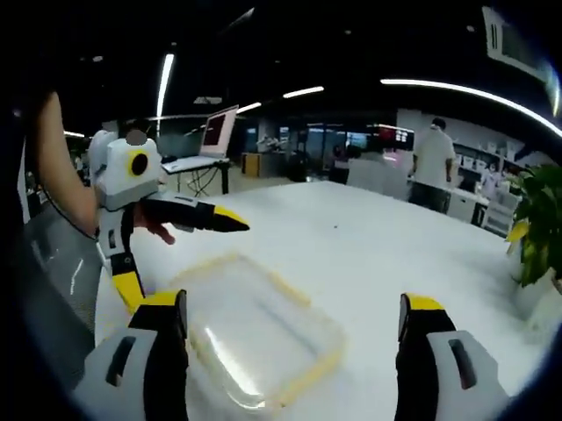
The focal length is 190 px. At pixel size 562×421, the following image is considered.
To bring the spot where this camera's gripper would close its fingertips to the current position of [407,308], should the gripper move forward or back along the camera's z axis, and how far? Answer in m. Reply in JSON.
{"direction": "back", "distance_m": 0.053}

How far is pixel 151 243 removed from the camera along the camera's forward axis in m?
0.356

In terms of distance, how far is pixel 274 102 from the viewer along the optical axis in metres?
4.975

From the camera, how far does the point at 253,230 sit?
467mm

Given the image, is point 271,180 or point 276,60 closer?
point 276,60

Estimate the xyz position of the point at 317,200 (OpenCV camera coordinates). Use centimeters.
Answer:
(12.0, -5.4, 76.4)

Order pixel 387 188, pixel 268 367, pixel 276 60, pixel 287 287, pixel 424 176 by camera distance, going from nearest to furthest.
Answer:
pixel 268 367 → pixel 287 287 → pixel 387 188 → pixel 424 176 → pixel 276 60

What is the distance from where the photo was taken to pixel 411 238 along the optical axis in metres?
0.451

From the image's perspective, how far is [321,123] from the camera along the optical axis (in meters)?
4.796

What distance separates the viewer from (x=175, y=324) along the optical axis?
63 millimetres

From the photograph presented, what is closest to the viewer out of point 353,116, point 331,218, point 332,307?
point 332,307

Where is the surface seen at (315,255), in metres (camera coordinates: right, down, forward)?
(0.056, 0.086, 0.370)

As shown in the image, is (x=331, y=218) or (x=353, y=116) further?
(x=353, y=116)

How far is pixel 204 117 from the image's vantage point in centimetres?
493.7

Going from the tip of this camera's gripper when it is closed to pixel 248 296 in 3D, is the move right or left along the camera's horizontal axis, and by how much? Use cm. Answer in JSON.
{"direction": "left", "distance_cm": 7.1}

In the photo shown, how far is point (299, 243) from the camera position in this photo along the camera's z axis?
1.369ft

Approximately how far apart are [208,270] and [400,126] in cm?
579.1

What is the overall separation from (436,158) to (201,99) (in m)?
5.889

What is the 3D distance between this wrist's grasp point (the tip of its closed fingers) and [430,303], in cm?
8.8

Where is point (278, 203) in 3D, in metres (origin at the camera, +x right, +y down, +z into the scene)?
(-0.036, -0.040, 0.705)

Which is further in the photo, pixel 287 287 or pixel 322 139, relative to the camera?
pixel 322 139

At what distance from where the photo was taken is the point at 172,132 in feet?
15.514

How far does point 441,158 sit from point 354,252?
2.168m

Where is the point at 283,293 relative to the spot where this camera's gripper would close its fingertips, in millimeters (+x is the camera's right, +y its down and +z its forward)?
(-19, 66, 137)

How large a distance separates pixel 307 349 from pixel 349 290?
0.128 m

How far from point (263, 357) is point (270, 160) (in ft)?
17.650

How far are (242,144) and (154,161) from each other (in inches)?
232.54
